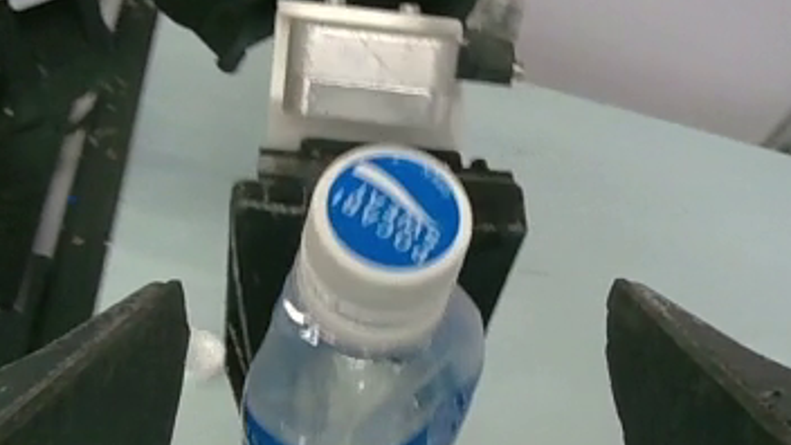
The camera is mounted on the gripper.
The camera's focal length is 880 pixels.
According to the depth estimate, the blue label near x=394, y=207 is 0.15 m from the camera.
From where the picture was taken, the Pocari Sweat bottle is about 0.18 m away.
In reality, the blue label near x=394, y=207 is 0.02 m wide.
